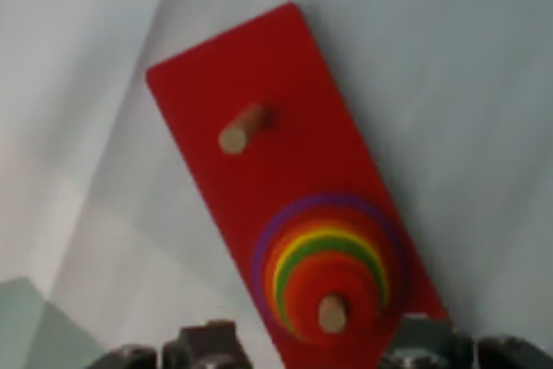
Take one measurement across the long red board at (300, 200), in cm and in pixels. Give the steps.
Real span ≈ 5.7 cm
Opposite edges: (223, 237), (372, 166)
Apparent span = √((372 − 223)² + (237 − 166)²) = 165 px
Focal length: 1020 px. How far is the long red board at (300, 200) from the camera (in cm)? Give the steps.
Distance from the camera = focal length × real span / apparent span = 1020 × 5.7 / 165 = 35.2 cm
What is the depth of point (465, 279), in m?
0.367
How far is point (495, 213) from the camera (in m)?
0.366
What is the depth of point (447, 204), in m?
0.366
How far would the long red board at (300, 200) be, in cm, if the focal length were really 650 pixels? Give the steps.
Distance from the camera = focal length × real span / apparent span = 650 × 5.7 / 165 = 22.5 cm
